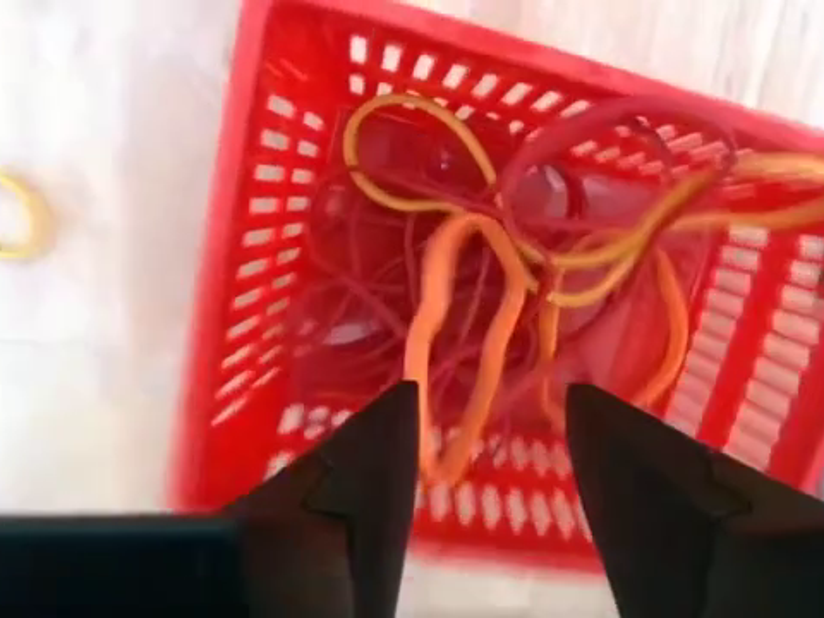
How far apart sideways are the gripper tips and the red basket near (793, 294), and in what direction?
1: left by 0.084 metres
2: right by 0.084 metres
2
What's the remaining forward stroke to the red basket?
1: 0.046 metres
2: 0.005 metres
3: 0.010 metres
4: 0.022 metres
1
